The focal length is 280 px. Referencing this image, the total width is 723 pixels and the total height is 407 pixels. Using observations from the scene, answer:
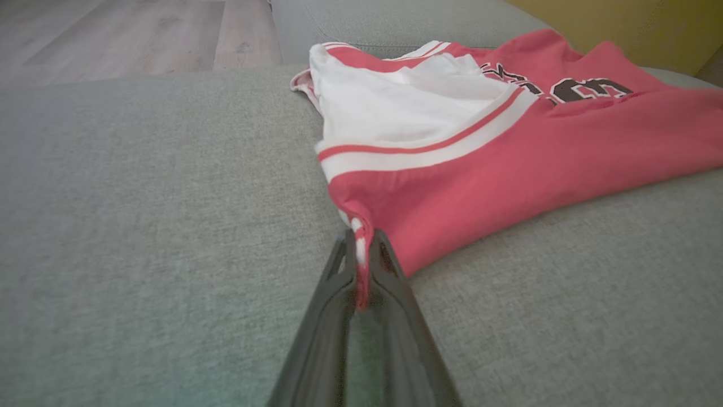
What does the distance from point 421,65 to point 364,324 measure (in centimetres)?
18.3

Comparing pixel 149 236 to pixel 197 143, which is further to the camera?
pixel 197 143

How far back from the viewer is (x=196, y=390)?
0.077 m

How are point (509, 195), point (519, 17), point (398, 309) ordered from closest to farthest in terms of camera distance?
point (398, 309), point (509, 195), point (519, 17)

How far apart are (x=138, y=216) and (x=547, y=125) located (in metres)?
0.216

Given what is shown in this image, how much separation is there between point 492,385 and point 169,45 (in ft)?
5.181

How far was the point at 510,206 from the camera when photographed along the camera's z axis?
0.124 meters

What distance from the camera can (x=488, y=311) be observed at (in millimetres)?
99

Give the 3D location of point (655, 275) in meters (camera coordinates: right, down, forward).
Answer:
(0.129, 0.026, 0.115)

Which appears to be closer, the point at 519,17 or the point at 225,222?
the point at 225,222

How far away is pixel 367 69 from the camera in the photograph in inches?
7.27

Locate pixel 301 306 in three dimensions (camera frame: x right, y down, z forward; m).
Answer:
(-0.020, 0.031, 0.095)

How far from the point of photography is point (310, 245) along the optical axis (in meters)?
0.111

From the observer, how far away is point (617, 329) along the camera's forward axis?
0.099 m

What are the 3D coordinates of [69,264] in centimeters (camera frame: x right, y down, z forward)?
(-10.9, 1.8, 9.8)

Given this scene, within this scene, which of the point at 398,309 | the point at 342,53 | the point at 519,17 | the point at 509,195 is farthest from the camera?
the point at 519,17

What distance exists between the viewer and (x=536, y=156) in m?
0.144

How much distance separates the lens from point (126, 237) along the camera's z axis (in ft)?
0.350

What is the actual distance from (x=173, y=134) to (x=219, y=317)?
0.118 metres

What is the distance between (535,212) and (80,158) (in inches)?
9.08

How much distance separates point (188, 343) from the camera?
0.085 metres

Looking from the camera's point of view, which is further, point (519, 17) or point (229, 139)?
point (519, 17)

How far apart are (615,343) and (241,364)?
0.423ft
